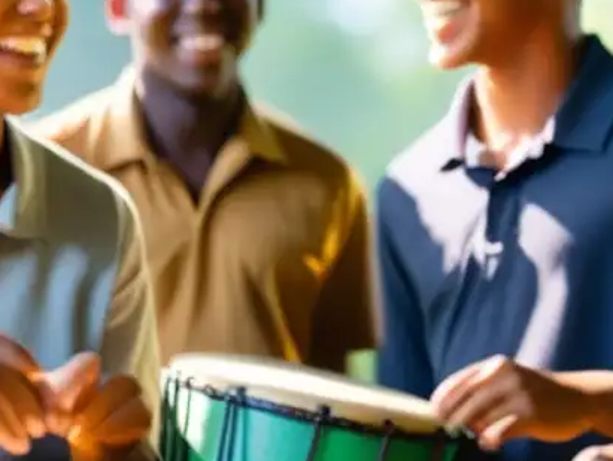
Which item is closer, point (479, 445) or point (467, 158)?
point (479, 445)

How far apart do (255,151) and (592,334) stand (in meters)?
1.16

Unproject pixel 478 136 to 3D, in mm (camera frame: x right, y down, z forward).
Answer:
(299, -164, 3434)

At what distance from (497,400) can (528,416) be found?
0.17 ft

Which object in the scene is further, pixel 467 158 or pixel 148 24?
pixel 148 24

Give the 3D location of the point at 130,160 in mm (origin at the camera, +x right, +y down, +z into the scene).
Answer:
(-367, -146, 4116)

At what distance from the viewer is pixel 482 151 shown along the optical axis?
3362 millimetres

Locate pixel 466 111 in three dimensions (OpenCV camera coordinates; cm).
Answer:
(28, -21, 342)

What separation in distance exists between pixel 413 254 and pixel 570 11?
1.64 ft

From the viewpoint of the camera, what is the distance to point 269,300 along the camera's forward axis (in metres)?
4.01

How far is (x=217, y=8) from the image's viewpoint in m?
4.17

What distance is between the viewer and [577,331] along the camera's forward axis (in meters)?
3.15

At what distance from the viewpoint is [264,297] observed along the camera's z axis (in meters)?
4.02

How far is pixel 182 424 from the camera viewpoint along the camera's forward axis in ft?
9.15

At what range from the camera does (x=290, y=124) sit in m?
4.32

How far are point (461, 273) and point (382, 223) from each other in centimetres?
24

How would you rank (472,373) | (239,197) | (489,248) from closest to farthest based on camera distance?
(472,373) < (489,248) < (239,197)

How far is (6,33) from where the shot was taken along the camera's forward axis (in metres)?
2.97

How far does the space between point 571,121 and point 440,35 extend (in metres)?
0.29

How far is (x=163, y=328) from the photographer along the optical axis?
4.01 metres

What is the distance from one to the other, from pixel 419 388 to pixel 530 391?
25.8 inches

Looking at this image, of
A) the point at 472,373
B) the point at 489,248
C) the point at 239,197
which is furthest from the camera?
the point at 239,197

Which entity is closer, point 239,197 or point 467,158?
point 467,158
